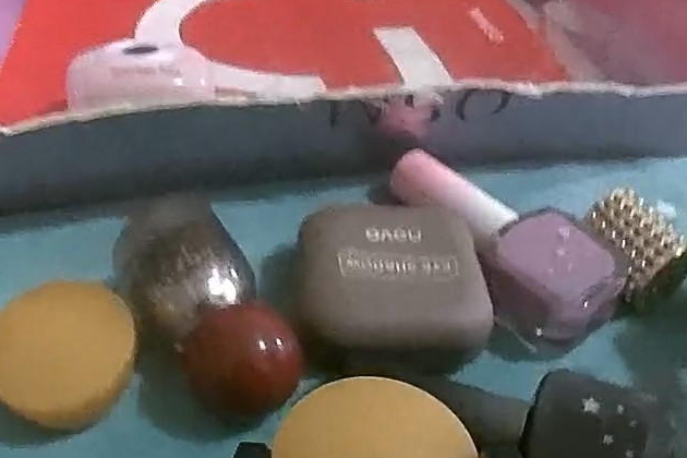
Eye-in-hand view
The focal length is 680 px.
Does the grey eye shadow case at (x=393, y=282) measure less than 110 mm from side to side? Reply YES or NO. YES.
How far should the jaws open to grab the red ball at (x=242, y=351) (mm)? 25
